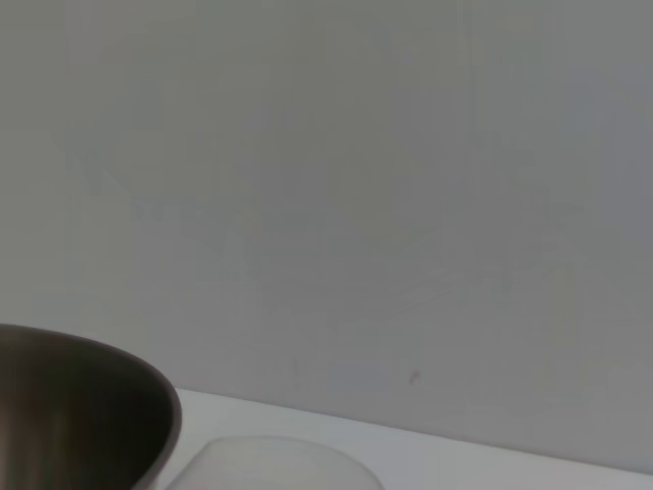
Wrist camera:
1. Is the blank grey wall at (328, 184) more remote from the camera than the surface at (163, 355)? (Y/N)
N.
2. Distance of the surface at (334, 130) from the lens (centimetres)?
Close to 39.6 cm.
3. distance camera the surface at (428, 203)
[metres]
0.393 m.
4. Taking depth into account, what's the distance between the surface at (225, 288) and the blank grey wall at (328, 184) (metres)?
Somewhere around 0.110 m.
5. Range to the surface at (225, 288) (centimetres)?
I'd estimate 44.4 cm.
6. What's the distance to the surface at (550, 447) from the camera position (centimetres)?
It's roughly 41.6 cm from the lens.
